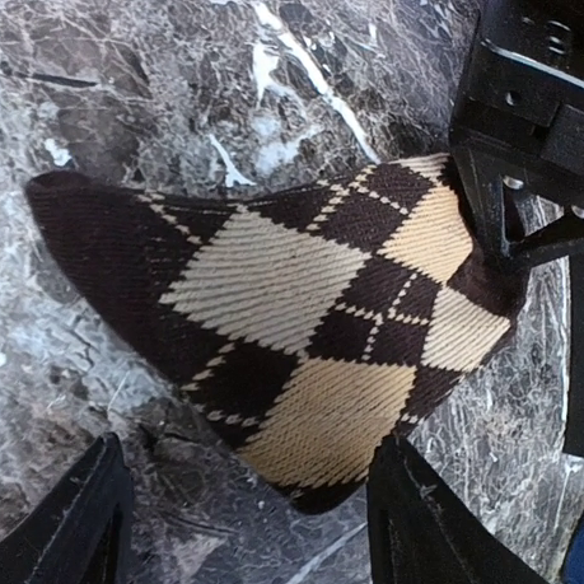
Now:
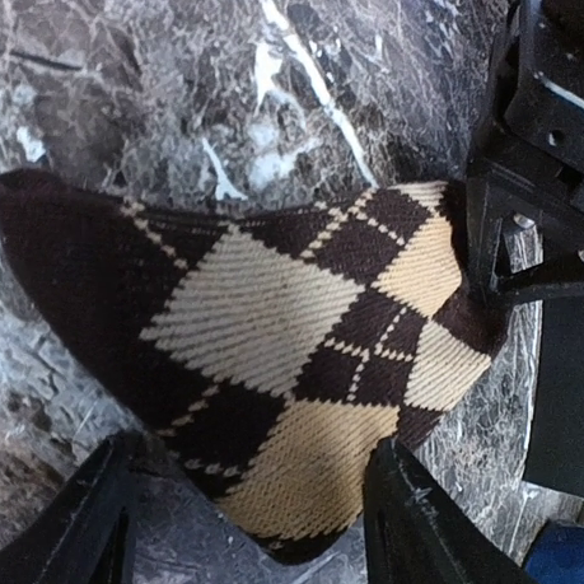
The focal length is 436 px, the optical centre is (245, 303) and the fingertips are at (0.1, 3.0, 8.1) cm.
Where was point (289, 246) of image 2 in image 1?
[295, 221]
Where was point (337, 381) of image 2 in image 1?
[351, 342]
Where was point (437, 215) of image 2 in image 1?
[439, 185]
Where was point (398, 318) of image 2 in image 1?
[409, 284]
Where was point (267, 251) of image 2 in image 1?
[275, 226]
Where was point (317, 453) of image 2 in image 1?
[332, 406]
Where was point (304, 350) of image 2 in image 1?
[316, 313]
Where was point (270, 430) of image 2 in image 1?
[285, 384]
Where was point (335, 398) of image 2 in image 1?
[349, 358]
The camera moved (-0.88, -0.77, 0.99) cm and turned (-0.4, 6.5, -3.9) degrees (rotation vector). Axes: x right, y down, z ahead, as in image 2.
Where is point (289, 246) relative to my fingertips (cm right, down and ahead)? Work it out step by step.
In image 1: (295, 221)
Lens distortion: small
Corrected for the turn = (295, 221) rotated by (0.4, -6.5, 3.9) degrees = (251, 220)
Parallax in x = 251 − 289 = -38 px
Pixels from centre = 251 − 245 = 6 px
Depth = (focal length × move right − pixels from centre × move ahead) / parallax = (436 × (-0.88) − 6 × 0.99) / (-38) = (-383.68 − 5.94) / (-38) = -389.62 / (-38) = 10.3 cm
Right of the camera = (x − centre x) × depth / focal length = (289 − 245) × 10.3 / 436 = 1.0 cm
Down from the camera = (y − centre y) × depth / focal length = (246 − 303) × 10.3 / 436 = -1.3 cm
Offset = (right, down, depth) − fingertips = (1.0, -1.3, 10.3) − (0.1, 3.0, 8.1) = (0.9, -4.3, 2.2) cm
Between the fingers? no
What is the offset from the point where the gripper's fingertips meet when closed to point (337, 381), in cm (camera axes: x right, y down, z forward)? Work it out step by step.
In image 1: (351, 342)
Lens distortion: small
Corrected for the turn = (351, 342) rotated by (0.4, -6.5, 3.9) degrees = (297, 343)
Parallax in x = 297 − 337 = -40 px
Pixels from centre = 297 − 245 = 52 px
Depth = (focal length × move right − pixels from centre × move ahead) / parallax = (436 × (-0.88) − 52 × 0.99) / (-40) = (-383.68 − 51.48) / (-40) = -435.16 / (-40) = 10.9 cm
Right of the camera = (x − centre x) × depth / focal length = (337 − 245) × 10.9 / 436 = 2.3 cm
Down from the camera = (y − centre y) × depth / focal length = (381 − 303) × 10.9 / 436 = 2.0 cm
Offset = (right, down, depth) − fingertips = (2.3, 2.0, 10.9) − (0.1, 3.0, 8.1) = (2.2, -1.0, 2.8) cm
Between the fingers? no
